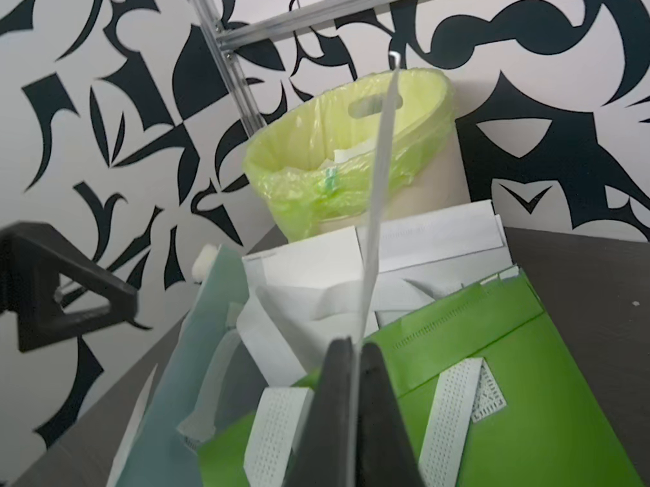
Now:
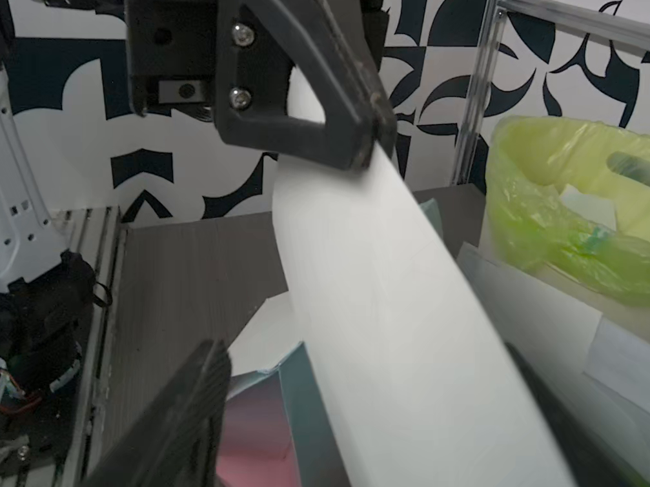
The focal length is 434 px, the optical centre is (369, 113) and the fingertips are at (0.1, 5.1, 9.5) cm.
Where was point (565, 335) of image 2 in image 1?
[335, 261]
